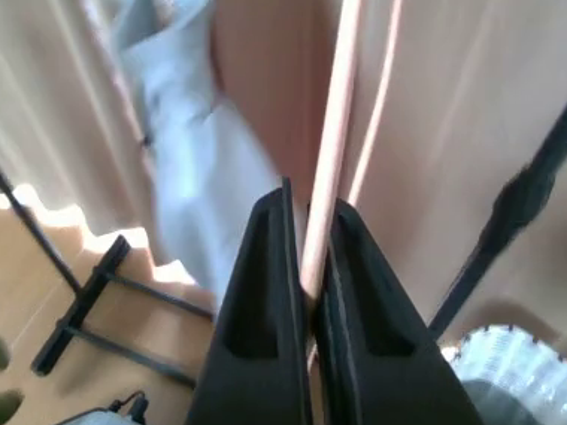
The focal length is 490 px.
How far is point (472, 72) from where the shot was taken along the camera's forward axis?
1.660 feet

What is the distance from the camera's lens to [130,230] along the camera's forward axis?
1206 millimetres

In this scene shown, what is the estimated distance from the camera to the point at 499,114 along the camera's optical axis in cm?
53.2

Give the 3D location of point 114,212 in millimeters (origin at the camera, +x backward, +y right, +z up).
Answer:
(-1140, -405, -1)

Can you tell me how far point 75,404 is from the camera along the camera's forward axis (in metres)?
1.059

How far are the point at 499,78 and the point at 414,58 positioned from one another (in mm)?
87

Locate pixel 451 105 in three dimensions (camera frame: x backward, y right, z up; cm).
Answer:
(-54.9, 18.8, 12.0)

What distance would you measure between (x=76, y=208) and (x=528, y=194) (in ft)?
3.606

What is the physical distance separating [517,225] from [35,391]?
3.590 feet

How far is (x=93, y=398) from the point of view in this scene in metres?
1.065

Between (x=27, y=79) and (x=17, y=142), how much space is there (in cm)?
26.3

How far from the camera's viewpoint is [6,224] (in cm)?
131.3

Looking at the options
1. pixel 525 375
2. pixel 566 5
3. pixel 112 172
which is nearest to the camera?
pixel 566 5

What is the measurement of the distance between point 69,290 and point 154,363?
1.028ft

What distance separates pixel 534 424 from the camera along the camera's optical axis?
697mm

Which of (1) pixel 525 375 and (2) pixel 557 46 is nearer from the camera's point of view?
(2) pixel 557 46

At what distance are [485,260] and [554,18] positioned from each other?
0.732ft

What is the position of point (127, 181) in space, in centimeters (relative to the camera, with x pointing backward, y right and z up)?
(-98.2, -32.0, 6.3)

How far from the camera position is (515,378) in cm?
68.1

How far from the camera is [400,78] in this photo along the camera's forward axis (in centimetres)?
54.5

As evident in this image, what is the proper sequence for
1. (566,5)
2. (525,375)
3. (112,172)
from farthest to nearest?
(112,172) > (525,375) > (566,5)

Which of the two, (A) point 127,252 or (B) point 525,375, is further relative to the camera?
(A) point 127,252

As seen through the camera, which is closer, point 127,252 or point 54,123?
point 54,123
